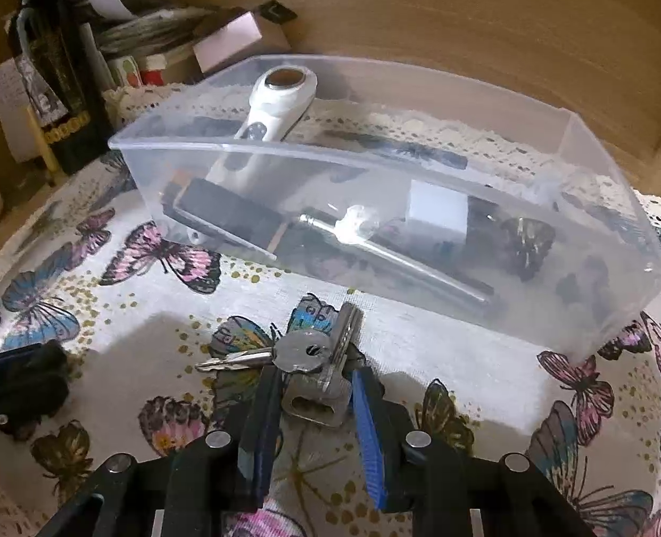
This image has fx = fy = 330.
farthest of the spot at column 436, row 28 and the spot at column 289, row 331: The spot at column 436, row 28
the spot at column 315, row 150 depth estimate: 4.1 inches
the spot at column 135, row 92 depth (from camera): 9.9 inches
